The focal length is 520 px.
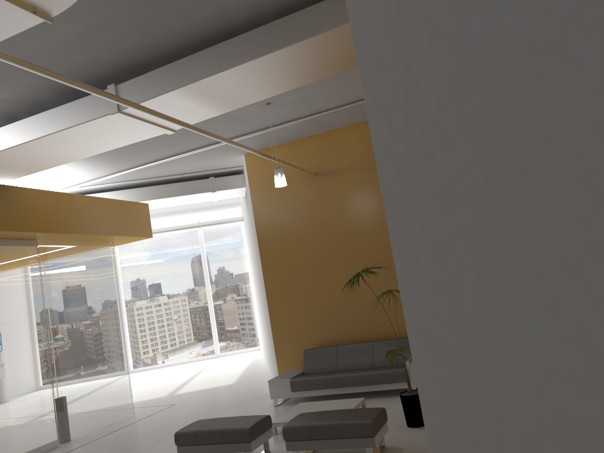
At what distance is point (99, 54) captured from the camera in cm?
538

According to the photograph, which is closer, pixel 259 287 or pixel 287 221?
pixel 287 221

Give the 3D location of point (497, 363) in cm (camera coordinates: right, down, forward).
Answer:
(44, 31, 118)

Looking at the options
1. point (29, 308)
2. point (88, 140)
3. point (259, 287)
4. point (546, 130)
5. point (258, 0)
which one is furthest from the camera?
point (259, 287)

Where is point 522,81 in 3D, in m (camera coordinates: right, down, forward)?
(0.39, -0.26, 0.93)

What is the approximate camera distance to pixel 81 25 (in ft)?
15.8

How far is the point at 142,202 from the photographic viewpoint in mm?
10960

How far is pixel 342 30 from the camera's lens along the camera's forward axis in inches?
190

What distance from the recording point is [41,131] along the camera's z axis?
6.10 metres

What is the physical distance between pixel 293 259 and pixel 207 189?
2747mm

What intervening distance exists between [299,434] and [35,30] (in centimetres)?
467

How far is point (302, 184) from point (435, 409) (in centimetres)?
807

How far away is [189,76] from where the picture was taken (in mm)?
5343

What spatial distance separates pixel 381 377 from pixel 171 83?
507cm

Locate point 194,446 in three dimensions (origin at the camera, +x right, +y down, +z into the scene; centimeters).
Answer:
(-123, 250, 596)

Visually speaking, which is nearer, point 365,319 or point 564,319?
point 564,319

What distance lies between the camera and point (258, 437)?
5.84 meters

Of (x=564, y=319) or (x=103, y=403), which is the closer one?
(x=564, y=319)

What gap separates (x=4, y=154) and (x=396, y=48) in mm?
6393

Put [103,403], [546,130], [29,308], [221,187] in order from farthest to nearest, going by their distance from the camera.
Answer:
[221,187] → [103,403] → [29,308] → [546,130]

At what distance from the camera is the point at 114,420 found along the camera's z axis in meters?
9.29

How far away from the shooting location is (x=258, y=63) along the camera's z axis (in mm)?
5177

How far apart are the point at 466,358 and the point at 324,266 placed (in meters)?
8.00
